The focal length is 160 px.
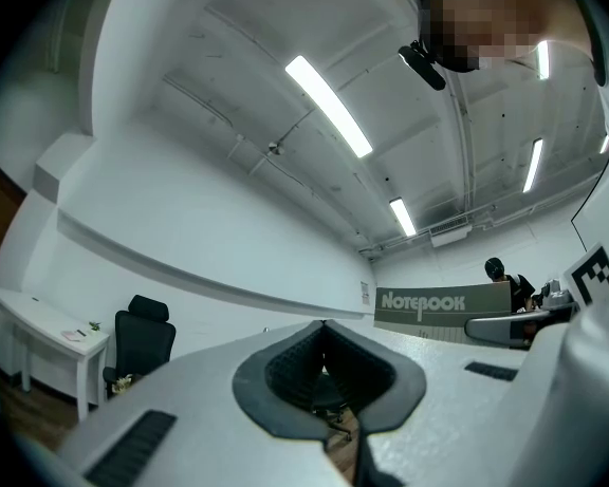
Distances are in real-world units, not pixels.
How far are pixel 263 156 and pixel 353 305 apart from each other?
3270 mm

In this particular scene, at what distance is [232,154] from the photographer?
2035mm

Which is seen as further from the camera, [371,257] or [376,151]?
[371,257]

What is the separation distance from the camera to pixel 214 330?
1.438 m

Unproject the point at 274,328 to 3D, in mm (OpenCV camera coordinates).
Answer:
(-406, 1100, 1938)

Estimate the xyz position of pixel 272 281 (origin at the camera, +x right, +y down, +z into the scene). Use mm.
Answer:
(-420, 491, 2026)

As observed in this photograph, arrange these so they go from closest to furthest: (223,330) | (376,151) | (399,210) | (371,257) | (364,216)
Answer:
1. (223,330)
2. (376,151)
3. (399,210)
4. (364,216)
5. (371,257)

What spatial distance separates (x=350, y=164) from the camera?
7.653 ft

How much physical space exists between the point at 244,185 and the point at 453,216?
14.718 feet

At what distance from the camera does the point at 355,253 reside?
415.9 cm

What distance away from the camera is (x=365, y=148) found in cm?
157.1

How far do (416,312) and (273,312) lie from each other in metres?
2.081

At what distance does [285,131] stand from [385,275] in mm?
4375

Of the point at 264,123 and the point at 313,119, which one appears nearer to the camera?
the point at 313,119

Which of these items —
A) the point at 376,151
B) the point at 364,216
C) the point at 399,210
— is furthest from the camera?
the point at 364,216

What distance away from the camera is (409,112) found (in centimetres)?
159.9

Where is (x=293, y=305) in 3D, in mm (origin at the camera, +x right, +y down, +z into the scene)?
(-174, 927, 2288)

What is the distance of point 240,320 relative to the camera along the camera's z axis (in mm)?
1675

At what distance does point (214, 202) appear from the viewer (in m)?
1.758

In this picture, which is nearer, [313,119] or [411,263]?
[313,119]

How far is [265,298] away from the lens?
2.011 meters

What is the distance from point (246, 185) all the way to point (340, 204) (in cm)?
183.6

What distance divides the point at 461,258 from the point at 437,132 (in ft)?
10.574
